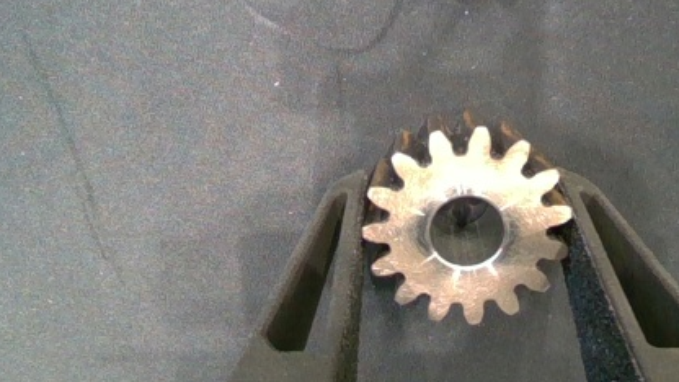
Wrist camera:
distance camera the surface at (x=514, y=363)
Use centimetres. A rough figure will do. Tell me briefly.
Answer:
14 cm from the camera.
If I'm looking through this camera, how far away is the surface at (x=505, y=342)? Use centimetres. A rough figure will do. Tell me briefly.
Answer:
It's about 13 cm away.
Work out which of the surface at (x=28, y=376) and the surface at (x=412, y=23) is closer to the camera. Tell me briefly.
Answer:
The surface at (x=412, y=23), I think.
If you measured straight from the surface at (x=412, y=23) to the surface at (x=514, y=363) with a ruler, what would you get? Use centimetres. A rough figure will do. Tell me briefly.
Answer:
roughly 9 cm
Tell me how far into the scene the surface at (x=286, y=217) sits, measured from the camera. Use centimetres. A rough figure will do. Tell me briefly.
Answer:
13 cm.
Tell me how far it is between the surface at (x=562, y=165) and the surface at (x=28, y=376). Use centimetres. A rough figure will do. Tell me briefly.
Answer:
It comes to 16 cm.
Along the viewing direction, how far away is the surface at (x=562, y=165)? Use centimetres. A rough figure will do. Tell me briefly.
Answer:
The surface at (x=562, y=165) sits about 12 cm away.
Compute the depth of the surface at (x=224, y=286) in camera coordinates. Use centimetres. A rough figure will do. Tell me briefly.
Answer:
I'd say 14 cm.
